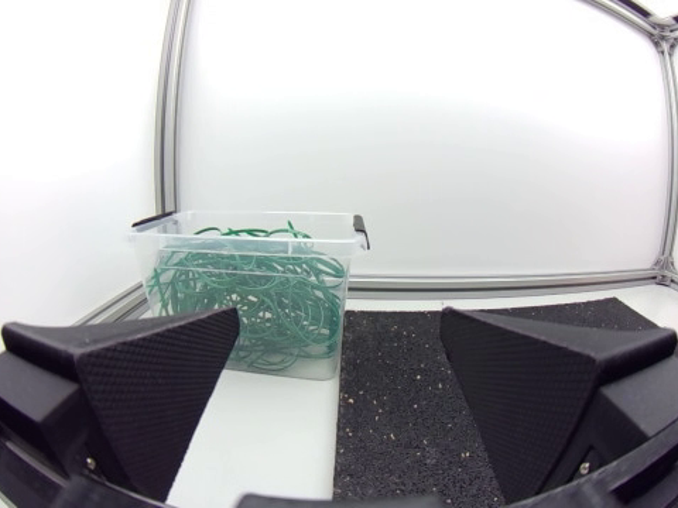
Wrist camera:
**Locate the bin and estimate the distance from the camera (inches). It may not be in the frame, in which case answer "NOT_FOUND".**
x=253, y=288, 13 inches

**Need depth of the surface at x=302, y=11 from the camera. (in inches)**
20

